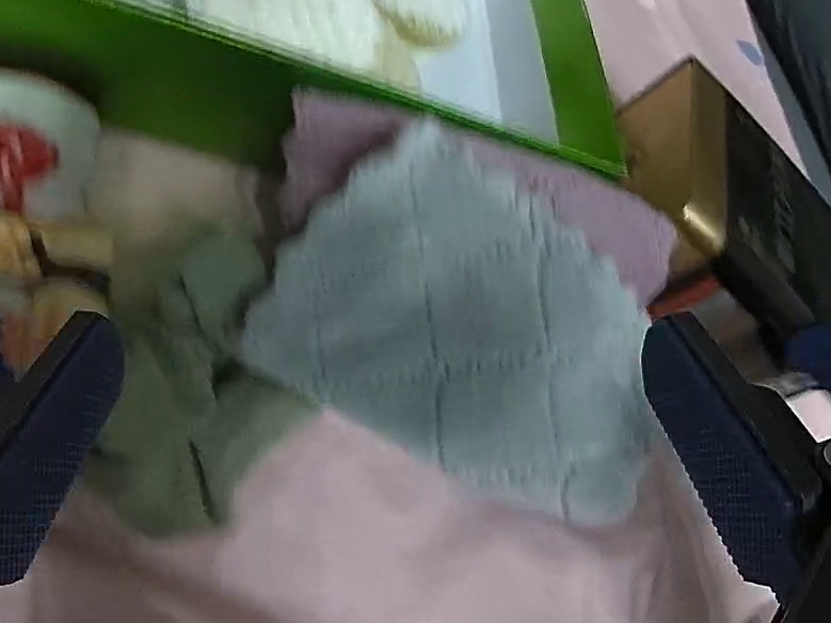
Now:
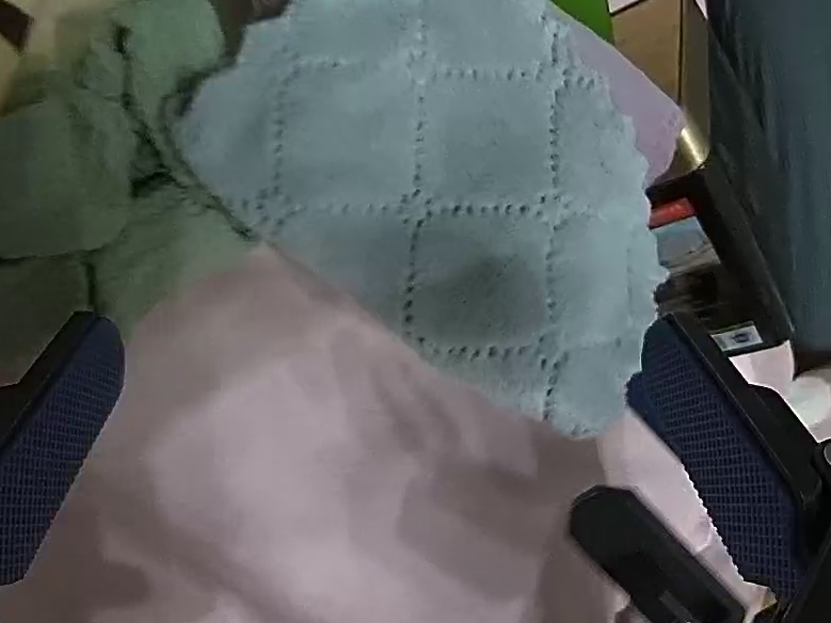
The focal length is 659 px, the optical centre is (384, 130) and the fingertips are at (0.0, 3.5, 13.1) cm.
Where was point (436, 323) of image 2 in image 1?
[464, 457]
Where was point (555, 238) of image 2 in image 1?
[552, 376]
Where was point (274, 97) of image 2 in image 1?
[309, 305]
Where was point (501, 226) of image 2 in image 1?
[506, 374]
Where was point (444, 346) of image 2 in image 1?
[473, 474]
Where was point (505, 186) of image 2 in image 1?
[505, 342]
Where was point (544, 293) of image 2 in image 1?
[549, 421]
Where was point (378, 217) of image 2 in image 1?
[407, 382]
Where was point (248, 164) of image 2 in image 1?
[298, 360]
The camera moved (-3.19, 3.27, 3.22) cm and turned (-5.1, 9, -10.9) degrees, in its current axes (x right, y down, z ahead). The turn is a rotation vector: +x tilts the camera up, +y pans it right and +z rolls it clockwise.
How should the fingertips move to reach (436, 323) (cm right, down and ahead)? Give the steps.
Same point in image 1: (464, 457)
Lens distortion: large, but it mostly cancels out here
Corrected for the turn = (464, 457) rotated by (5.1, -9, 10.9) degrees = (304, 386)
Disparity in x = 304 - 436 = -132 px
Pixels from centre = 304 - 384 = -80 px
Depth = (focal length * move right - pixels from centre * move ahead) / disparity = (659 * (-3.19) - (-80) * 3.22) / (-132) = (-2102.21 - (-257.6)) / (-132) = -1844.61 / (-132) = 14.0 cm
Right of the camera = (x - centre x) * depth / focal length = (436 - 384) * 14.0 / 659 = 1.1 cm
Down from the camera = (y - centre y) * depth / focal length = (323 - 130) * 14.0 / 659 = 4.1 cm
From the fingertips = (right, down, depth) - fingertips = (1.1, 4.1, 14.0) - (0.0, 3.5, 13.1) = (1.1, 0.6, 0.9) cm
Between the fingers? maybe
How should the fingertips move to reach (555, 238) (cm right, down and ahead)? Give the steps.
Same point in image 1: (552, 376)
Lens distortion: large, but it mostly cancels out here
Corrected for the turn = (552, 376) rotated by (5.1, -9, 10.9) degrees = (401, 323)
Disparity in x = 401 - 555 = -154 px
Pixels from centre = 401 - 384 = 17 px
Depth = (focal length * move right - pixels from centre * move ahead) / disparity = (659 * (-3.19) - 17 * 3.22) / (-154) = (-2102.21 - 54.74) / (-154) = -2156.95 / (-154) = 14.0 cm
Right of the camera = (x - centre x) * depth / focal length = (555 - 384) * 14.0 / 659 = 3.6 cm
Down from the camera = (y - centre y) * depth / focal length = (238 - 130) * 14.0 / 659 = 2.3 cm
From the fingertips = (right, down, depth) - fingertips = (3.6, 2.3, 14.0) - (0.0, 3.5, 13.1) = (3.6, -1.2, 0.9) cm
Between the fingers? maybe
